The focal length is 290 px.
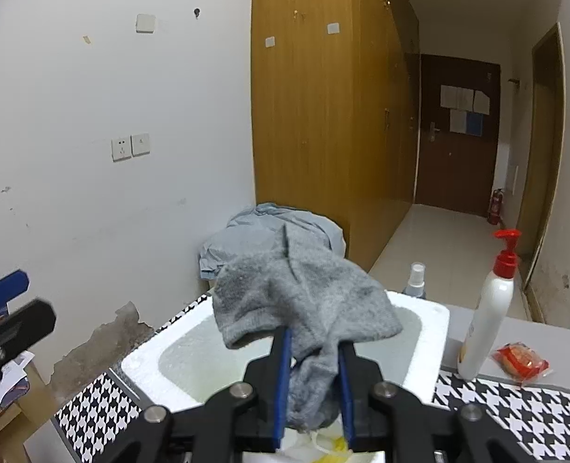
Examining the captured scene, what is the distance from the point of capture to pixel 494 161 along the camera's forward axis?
109.54 inches

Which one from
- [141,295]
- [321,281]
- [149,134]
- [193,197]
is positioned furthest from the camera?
[193,197]

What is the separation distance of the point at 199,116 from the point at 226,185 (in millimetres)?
399

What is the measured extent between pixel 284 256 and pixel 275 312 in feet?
0.096

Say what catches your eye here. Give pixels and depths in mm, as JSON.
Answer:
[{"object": "grey sock", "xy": [307, 304], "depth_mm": 116}, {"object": "small spray bottle", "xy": [415, 278], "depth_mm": 321}, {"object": "open white foam box", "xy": [424, 332], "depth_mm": 169}, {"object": "red packet", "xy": [519, 362], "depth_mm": 258}]

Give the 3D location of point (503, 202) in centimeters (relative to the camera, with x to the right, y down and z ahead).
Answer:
(262.3, -43.0, 273.9)

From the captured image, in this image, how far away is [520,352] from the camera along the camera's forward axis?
272mm

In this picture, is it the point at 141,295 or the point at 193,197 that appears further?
the point at 193,197

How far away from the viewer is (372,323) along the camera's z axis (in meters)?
0.114

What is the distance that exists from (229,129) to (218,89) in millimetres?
226

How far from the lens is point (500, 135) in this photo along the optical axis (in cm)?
263.3

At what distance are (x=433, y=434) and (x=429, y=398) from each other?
83 mm

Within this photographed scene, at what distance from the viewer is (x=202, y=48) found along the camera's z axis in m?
1.114

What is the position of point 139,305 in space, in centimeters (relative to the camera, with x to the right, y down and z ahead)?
(-64.0, 30.2, 110.0)

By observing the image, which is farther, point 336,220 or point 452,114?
point 452,114

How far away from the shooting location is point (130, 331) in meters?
1.050

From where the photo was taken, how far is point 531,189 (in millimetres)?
1834

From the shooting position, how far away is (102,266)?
3.070ft
